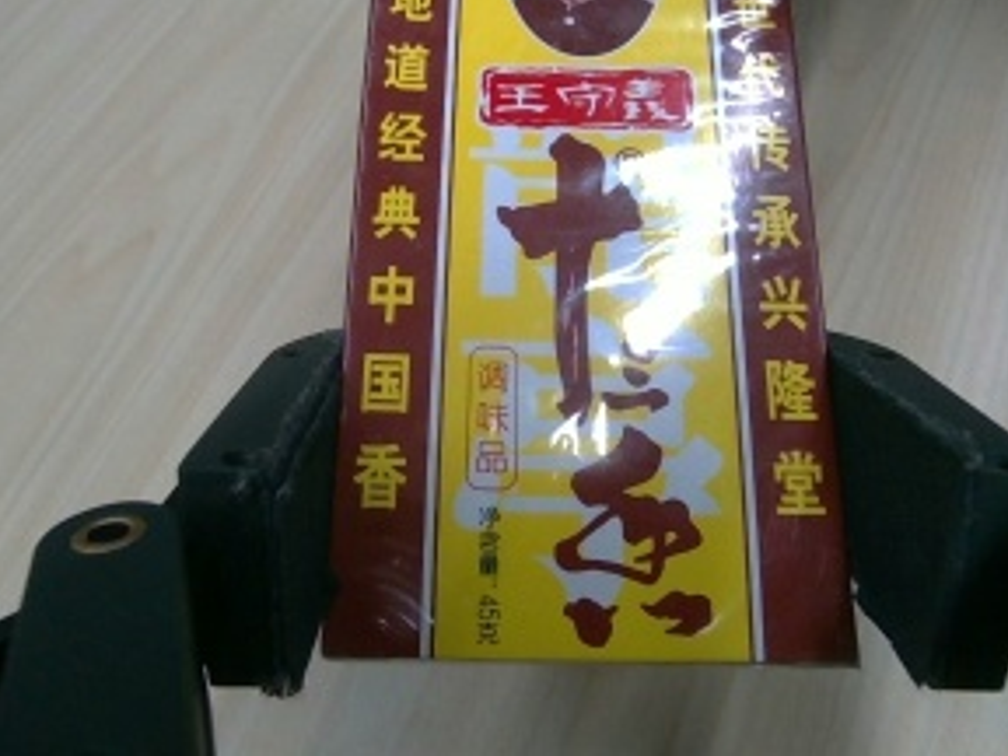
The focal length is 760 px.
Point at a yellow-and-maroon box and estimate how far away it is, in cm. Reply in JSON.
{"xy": [589, 481], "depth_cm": 7.6}
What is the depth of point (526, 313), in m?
0.081
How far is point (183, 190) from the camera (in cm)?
22.4
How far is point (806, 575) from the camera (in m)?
0.074
